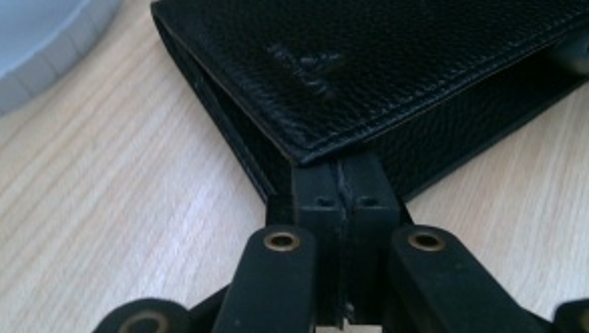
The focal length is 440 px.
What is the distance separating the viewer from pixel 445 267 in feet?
0.22

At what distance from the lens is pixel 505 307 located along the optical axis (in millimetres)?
57

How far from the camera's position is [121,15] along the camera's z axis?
0.15 meters

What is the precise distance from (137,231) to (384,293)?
0.08m

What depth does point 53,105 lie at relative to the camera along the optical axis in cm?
13.8

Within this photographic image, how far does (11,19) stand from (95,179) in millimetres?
58

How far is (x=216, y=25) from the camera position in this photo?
4.21 inches

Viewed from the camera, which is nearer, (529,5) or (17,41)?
(529,5)

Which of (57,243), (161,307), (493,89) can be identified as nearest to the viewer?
(161,307)

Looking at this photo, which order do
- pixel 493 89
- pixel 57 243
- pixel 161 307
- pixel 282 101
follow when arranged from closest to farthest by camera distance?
pixel 161 307
pixel 282 101
pixel 57 243
pixel 493 89

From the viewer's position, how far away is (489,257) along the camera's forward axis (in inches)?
5.38

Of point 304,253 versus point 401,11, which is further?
point 401,11

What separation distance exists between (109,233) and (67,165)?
0.03m

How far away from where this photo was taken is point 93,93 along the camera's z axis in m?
0.14

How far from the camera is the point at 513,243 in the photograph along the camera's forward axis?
13.9 centimetres

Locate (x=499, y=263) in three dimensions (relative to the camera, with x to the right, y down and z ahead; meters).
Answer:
(0.063, 0.030, 0.136)

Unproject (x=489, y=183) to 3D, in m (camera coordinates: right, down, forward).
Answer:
(0.064, 0.005, 0.145)

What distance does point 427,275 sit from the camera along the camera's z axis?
64 millimetres

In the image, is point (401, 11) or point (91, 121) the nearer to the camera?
point (401, 11)

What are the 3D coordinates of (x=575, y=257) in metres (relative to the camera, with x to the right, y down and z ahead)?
(0.088, 0.029, 0.140)

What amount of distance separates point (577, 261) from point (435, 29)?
0.09 metres

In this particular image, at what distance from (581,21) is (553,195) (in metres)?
0.06

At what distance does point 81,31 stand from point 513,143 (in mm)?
150
